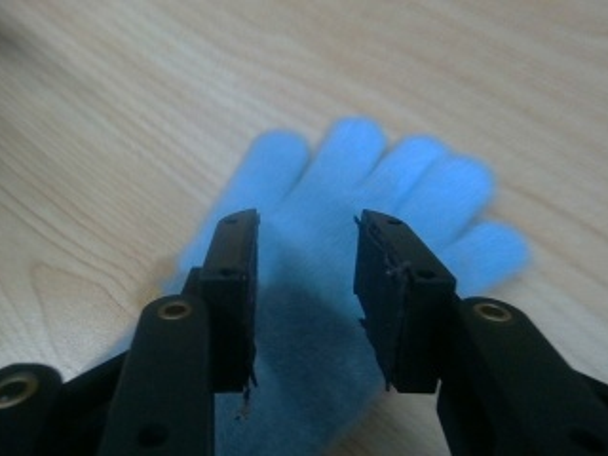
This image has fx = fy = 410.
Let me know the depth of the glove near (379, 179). About 12.7 cm
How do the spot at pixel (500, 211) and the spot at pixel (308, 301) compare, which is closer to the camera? The spot at pixel (308, 301)
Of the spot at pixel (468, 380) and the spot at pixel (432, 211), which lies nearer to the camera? The spot at pixel (468, 380)
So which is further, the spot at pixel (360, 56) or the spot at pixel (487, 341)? The spot at pixel (360, 56)
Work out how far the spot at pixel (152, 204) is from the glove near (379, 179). About 7.5 cm
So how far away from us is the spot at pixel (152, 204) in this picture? About 13.7 cm
